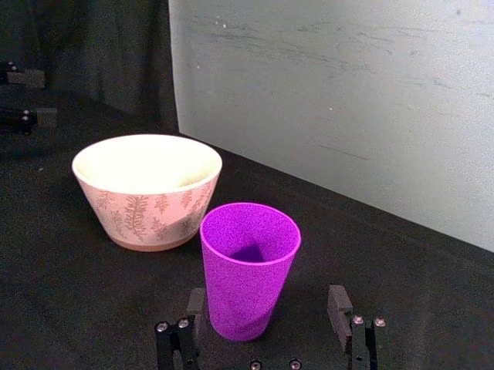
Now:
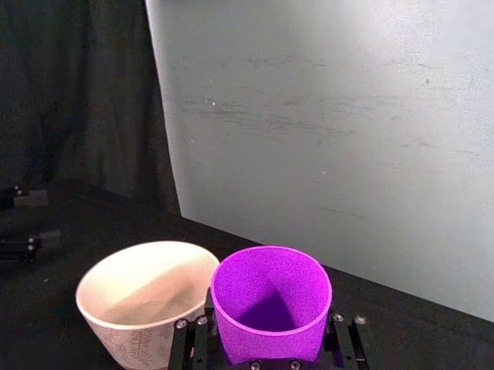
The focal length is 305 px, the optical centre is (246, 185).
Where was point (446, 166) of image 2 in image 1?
[459, 109]
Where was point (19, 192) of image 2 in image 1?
[13, 67]
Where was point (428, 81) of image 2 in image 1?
[458, 12]
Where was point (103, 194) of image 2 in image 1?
[102, 107]
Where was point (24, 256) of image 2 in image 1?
[18, 128]
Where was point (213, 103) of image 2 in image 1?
[224, 25]
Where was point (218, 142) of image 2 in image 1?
[224, 70]
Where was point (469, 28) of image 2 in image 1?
out of view
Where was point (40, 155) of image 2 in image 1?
[36, 61]
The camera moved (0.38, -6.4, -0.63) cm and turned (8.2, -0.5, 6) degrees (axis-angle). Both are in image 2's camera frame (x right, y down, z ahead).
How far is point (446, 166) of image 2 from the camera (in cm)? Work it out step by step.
Match in image 1: (459, 109)
Lens distortion: small
Corrected for the turn = (459, 109) rotated by (-8.2, 0.5, -6) degrees = (450, 132)
Parallax in y = 132 - 166 = -34 px
Pixels from centre = 132 - 185 = -53 px
Depth = (focal length * move down - pixels from centre * move ahead) / parallax = (305 * (-6.4) - (-53) * (-0.63)) / (-34) = (-1952 - 33.39) / (-34) = -1985.39 / (-34) = 58.4 cm
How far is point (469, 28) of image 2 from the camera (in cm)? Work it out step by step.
Match in image 1: out of view, so can't triangulate
Depth ≈ 50.3 cm
